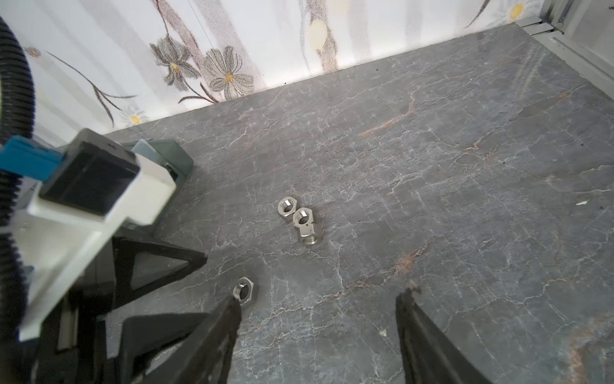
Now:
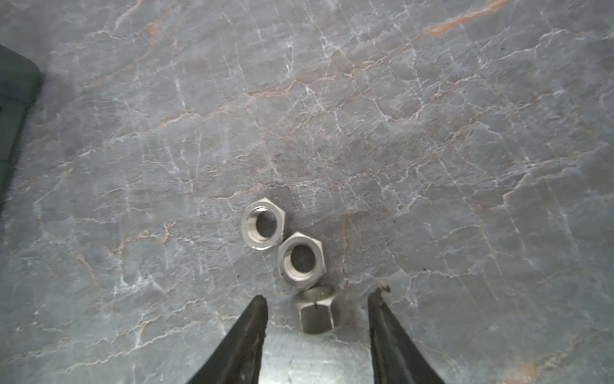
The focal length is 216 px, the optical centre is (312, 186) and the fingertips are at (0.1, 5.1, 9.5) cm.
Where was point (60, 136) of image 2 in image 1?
[196, 187]
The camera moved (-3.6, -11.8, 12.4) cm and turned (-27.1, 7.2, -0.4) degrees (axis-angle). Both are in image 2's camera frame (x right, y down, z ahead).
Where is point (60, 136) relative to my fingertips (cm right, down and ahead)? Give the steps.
Match in image 1: (196, 187)
Lens distortion: small
Without the rotation = (196, 187) rotated by (27.1, -7.2, 0.4) degrees = (140, 70)
Parallax in x = 140 − 60 = 80 px
Pixels from centre = 140 − 312 = -172 px
Depth = (focal length × move right − pixels from centre × move ahead) / parallax = (216 × (-3.6) − (-172) × 12.4) / 80 = (-777.6 − (-2132.8)) / 80 = 1355.2 / 80 = 16.9 cm
Right of the camera ≈ -19.8 cm
Down from the camera ≈ -3.6 cm
Offset = (right, down, depth) − fingertips = (-19.8, -3.6, 16.9) − (0.1, 5.1, 9.5) = (-19.9, -8.7, 7.4) cm
Between the fingers? no
